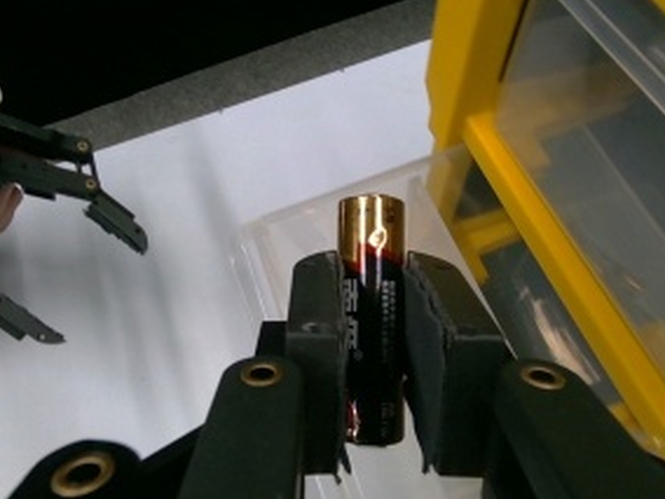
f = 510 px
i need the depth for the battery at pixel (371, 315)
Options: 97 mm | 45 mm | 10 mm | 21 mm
97 mm
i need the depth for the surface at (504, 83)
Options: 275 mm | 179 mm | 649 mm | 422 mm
179 mm
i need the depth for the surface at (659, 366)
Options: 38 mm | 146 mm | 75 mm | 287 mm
146 mm
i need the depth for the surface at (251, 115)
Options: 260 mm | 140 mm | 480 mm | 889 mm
480 mm
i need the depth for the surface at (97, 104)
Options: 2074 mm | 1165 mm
1165 mm
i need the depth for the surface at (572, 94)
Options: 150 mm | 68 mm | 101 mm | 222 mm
150 mm
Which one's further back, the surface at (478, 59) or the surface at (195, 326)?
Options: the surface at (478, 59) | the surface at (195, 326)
the surface at (195, 326)
